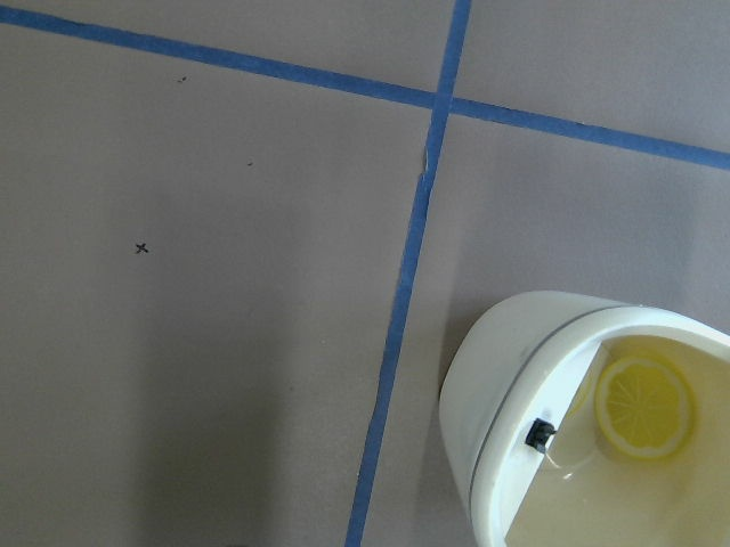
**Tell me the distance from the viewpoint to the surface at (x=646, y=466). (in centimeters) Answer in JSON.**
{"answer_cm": 31.1}

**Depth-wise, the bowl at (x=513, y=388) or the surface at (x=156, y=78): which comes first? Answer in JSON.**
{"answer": "bowl at (x=513, y=388)"}

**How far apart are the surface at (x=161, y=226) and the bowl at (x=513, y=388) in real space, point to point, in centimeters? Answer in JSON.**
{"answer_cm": 23.5}

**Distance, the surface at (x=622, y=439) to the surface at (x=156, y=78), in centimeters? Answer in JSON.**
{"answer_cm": 36.4}

